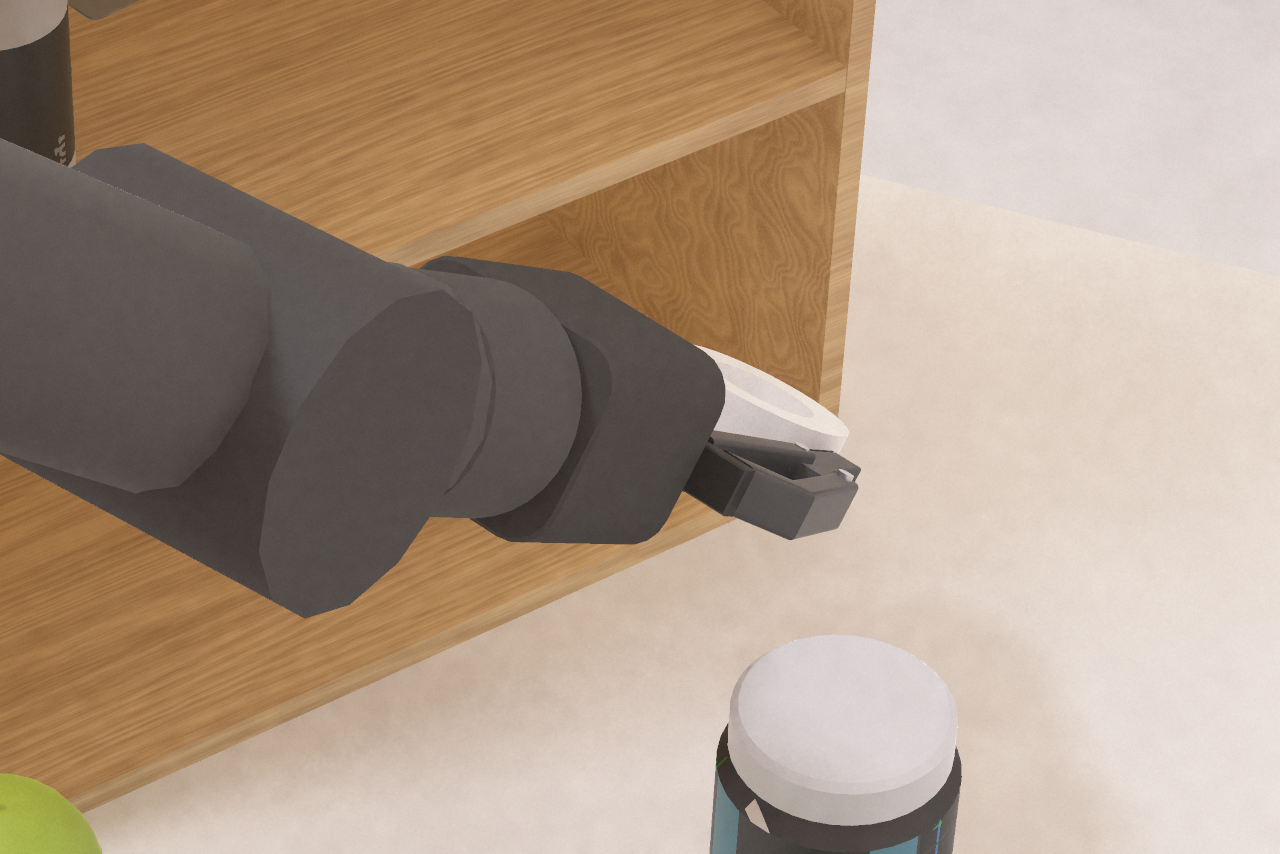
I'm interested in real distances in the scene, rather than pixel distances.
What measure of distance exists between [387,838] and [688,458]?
0.197 meters

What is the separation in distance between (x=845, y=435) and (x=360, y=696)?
0.183 meters

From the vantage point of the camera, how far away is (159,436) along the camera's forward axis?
93.5 cm

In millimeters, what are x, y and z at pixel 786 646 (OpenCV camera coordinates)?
(38, 56, 1149)

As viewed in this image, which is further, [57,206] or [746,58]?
[746,58]

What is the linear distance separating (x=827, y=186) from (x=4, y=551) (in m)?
0.272

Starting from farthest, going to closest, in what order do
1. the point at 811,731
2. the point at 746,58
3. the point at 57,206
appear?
1. the point at 746,58
2. the point at 811,731
3. the point at 57,206

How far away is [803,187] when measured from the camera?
1348 millimetres

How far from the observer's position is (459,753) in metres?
1.311

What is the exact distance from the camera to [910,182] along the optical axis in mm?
2948

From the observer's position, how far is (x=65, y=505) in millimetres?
1375

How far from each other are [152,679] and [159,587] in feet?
0.131

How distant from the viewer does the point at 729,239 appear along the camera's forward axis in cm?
139.5

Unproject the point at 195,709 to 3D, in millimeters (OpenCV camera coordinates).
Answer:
(-130, 82, 1309)

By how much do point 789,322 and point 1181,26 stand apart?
1.761 meters

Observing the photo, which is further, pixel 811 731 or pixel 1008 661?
pixel 1008 661

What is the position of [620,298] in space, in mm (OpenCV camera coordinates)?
(-6, -42, 1462)

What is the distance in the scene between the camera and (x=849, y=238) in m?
1.349

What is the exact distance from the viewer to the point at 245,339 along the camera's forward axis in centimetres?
94.7

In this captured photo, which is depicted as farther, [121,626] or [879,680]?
[121,626]

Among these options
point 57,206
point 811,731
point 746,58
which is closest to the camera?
point 57,206

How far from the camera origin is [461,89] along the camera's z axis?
4.227ft

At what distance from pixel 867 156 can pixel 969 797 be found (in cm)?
168.7
